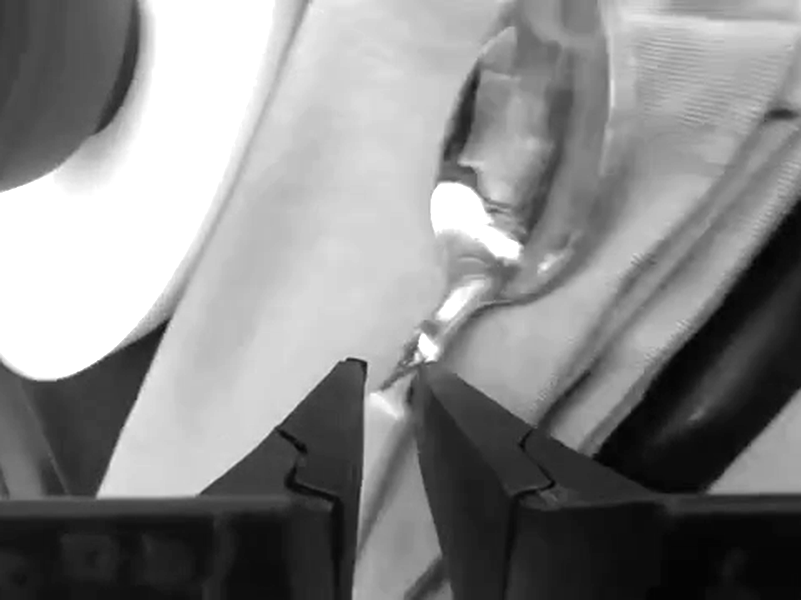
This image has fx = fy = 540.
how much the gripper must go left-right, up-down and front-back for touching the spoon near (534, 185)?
Right: 0.023 m, up: 0.040 m, forward: 0.002 m

